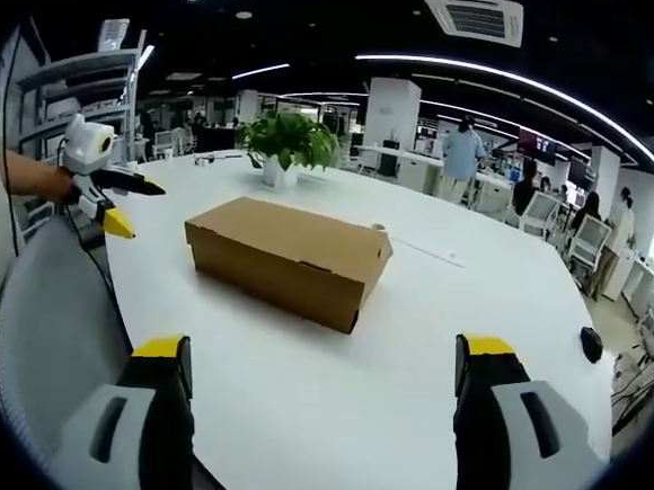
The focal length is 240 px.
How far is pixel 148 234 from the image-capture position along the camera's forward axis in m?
0.451

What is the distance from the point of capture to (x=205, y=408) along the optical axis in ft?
0.579

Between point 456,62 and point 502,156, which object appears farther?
point 502,156

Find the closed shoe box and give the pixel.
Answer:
(288, 257)

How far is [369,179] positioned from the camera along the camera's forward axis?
1155mm

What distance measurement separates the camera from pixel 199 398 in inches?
7.28

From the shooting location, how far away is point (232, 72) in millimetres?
4637

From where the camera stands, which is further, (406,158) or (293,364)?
(406,158)

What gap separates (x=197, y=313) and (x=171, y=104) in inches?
287.34

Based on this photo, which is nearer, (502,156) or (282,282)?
(282,282)

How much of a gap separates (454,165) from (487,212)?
2.503ft

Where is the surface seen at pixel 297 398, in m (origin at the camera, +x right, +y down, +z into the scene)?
(-0.030, 0.162, 0.211)

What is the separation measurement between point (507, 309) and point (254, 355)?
452 millimetres

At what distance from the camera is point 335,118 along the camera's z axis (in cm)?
552.8

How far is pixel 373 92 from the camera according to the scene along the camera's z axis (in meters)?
4.998

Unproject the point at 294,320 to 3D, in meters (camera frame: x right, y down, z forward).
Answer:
(-0.044, 0.104, 0.313)

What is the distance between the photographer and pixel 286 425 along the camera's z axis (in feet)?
0.595

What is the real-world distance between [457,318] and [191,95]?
747.3 cm
